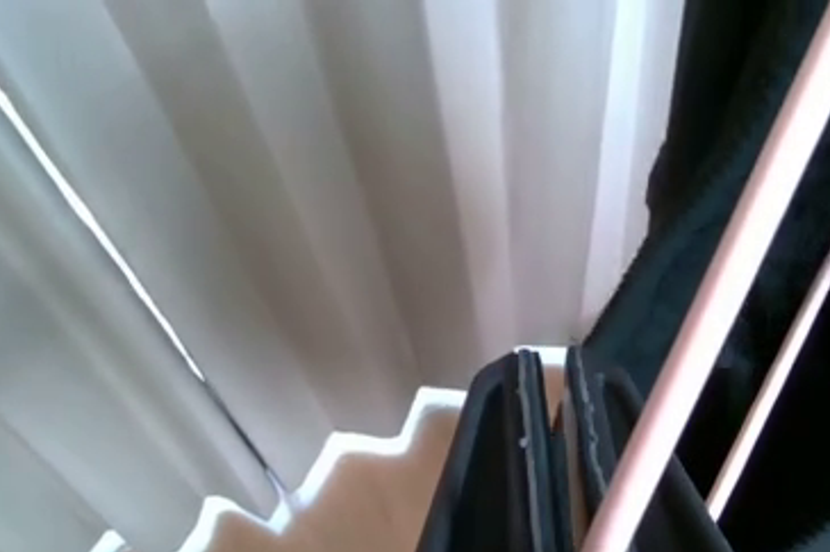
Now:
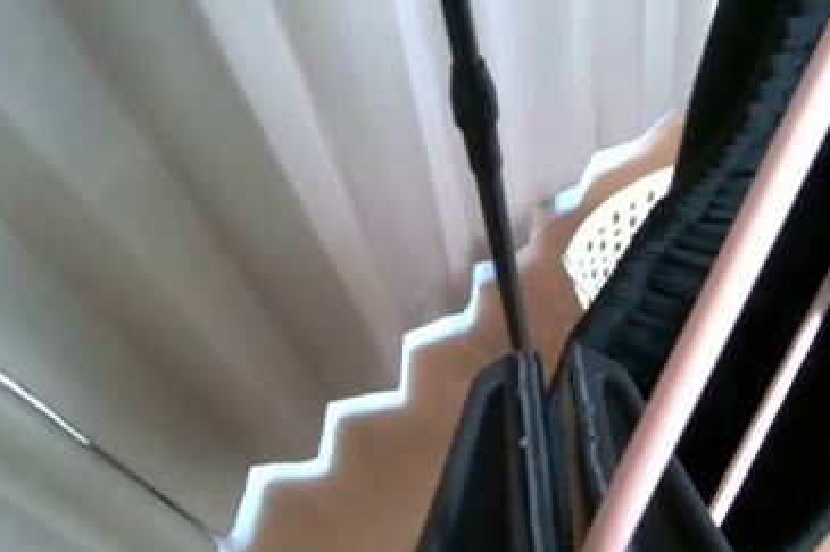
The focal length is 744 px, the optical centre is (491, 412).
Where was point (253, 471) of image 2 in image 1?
[333, 436]
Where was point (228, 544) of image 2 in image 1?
[290, 498]
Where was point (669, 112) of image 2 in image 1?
out of view
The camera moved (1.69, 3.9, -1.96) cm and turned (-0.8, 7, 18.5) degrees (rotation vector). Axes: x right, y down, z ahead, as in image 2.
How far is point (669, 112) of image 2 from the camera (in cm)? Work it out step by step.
In image 1: out of view, so can't triangulate
Depth: about 167.2 cm
